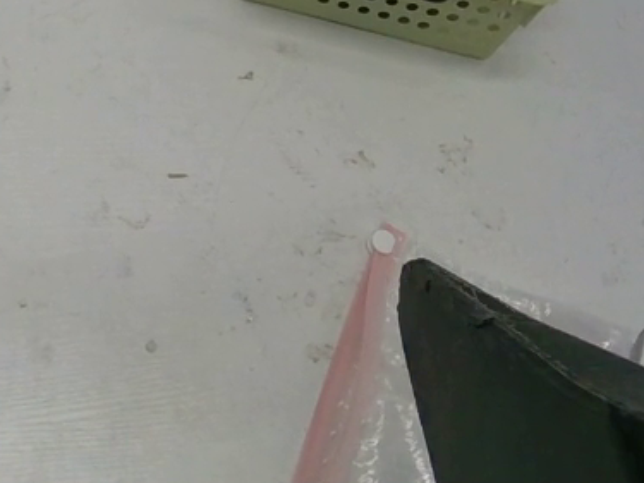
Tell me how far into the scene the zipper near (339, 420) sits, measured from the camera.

17.1 in

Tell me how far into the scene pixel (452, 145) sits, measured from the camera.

20.8 in

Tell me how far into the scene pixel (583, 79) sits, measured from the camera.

23.0 in

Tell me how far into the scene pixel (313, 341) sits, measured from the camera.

17.6 in

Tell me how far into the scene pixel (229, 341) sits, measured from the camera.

17.0 in

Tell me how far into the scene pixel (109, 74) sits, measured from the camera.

18.6 in

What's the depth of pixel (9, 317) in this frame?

15.8 in

